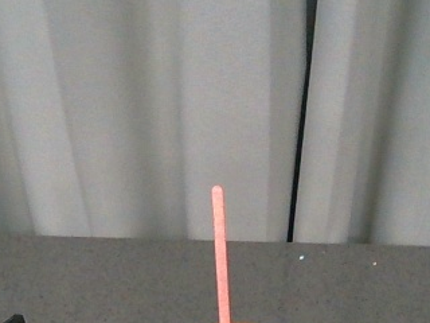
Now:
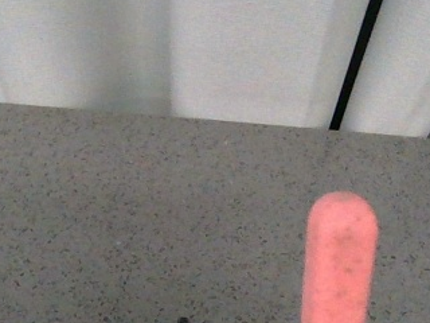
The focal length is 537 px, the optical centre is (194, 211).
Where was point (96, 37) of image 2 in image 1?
[143, 196]
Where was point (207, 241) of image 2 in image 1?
[209, 298]
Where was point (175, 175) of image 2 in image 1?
[190, 268]
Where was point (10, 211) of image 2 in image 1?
[98, 289]
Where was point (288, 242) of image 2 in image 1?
[255, 297]
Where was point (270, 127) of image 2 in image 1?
[246, 242]
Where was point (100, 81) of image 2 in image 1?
[144, 222]
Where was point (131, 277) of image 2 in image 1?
[167, 316]
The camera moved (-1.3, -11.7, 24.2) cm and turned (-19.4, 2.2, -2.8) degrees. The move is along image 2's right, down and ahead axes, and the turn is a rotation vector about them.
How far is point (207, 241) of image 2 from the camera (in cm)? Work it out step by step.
Same point in image 1: (209, 298)
Lens distortion: small
Corrected for the turn = (209, 298) rotated by (19.4, -2.2, 2.8) degrees = (188, 115)
Disparity in y = 115 - 241 = -126 px
Pixels from centre = 115 - 211 = -96 px
Depth = (focal length · move down - pixels from centre · move ahead) / disparity = (537 · (-11.7) - (-96) · 24.2) / (-126) = (-6282.9 - (-2323.2)) / (-126) = -3959.7 / (-126) = 31.4 cm
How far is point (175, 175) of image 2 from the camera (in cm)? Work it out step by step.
Same point in image 1: (190, 268)
Lens distortion: small
Corrected for the turn = (190, 268) rotated by (19.4, -2.2, 2.8) degrees = (171, 83)
Disparity in y = 83 - 175 = -92 px
Pixels from centre = 83 - 211 = -128 px
Depth = (focal length · move down - pixels from centre · move ahead) / disparity = (537 · (-11.7) - (-128) · 24.2) / (-92) = (-6282.9 - (-3097.6)) / (-92) = -3185.3 / (-92) = 34.6 cm
